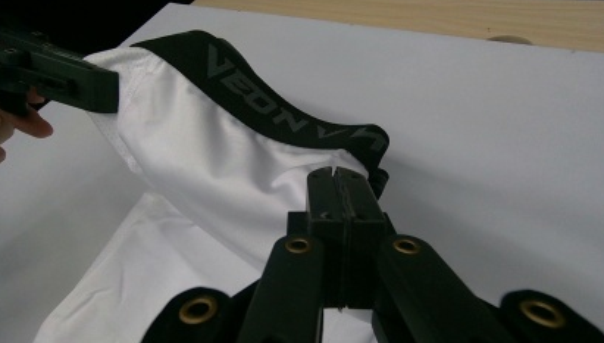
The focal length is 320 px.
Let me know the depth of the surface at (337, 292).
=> roughly 7.7 centimeters
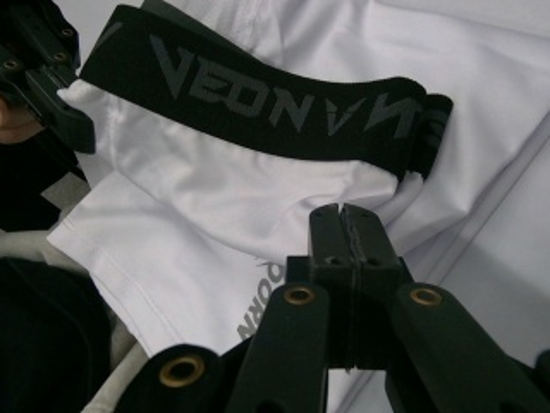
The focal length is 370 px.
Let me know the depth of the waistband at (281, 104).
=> roughly 15.2 centimeters
